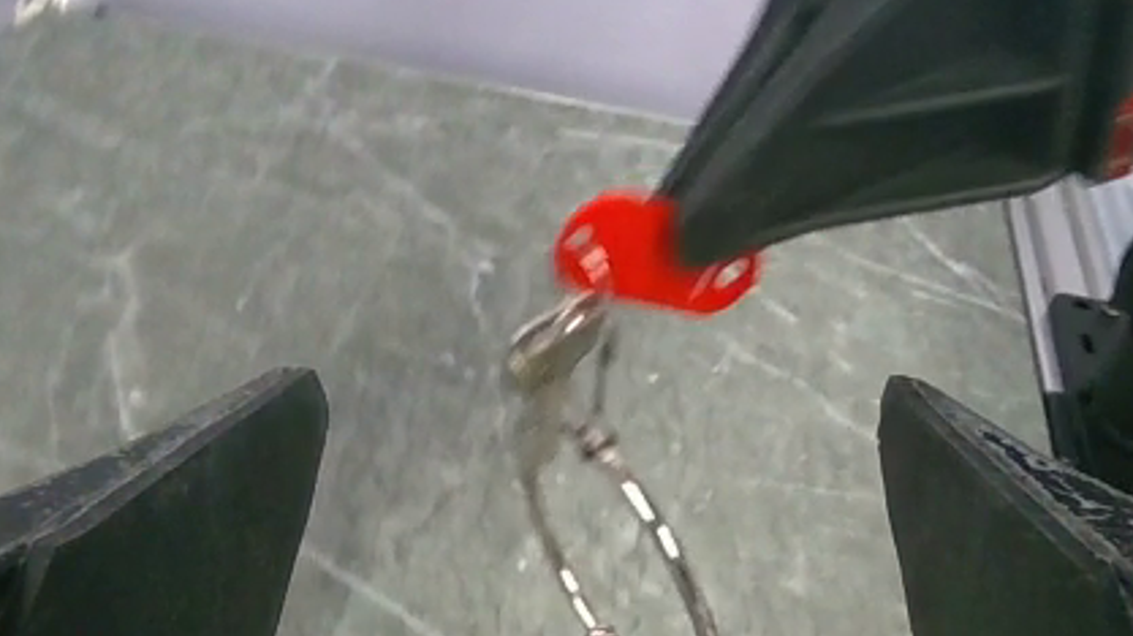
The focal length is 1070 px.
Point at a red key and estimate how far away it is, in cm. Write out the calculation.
Position in the image: (653, 251)
Endpoints: (647, 306), (668, 202)
Size in the image = √((668 − 647)² + (306 − 202)²) = 106 px
True size ≈ 2.1 cm
Depth = focal length × true size ÷ size in the image = 1070 × 2.1 ÷ 106 = 21.2 cm
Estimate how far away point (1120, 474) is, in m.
0.529
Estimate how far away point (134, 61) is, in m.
0.729
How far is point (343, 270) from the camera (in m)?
0.591
